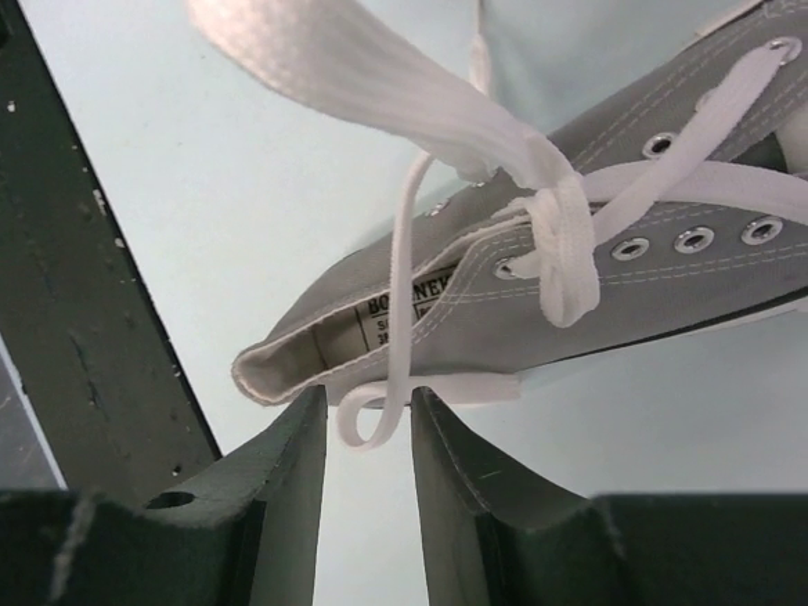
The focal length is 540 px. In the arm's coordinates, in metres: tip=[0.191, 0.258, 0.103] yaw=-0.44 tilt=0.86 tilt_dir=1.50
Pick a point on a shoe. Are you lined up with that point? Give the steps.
Shoe: pixel (644, 224)
Spot straight below the gripper: (391, 383)
Gap right in the picture ~ 0.069 m
Gap up in the picture ~ 0.046 m
Picture right, in the arm's axes = (cos(yaw), sin(yaw)) = (cos(-0.44), sin(-0.44)) = (0.905, -0.426)
Picture up, in the arm's axes = (-sin(yaw), cos(yaw)) = (0.426, 0.905)
Move = gap right * picture right + gap up * picture up = 0.069 * (0.905, -0.426) + 0.046 * (0.426, 0.905) = (0.082, 0.012) m
Goal = tip + move = (0.191, 0.258) + (0.082, 0.012) = (0.273, 0.270) m
Distance to move = sqrt(0.082**2 + 0.012**2) = 0.083 m
Lined up (within 0.02 m)? 0.083 >= 0.02, so no
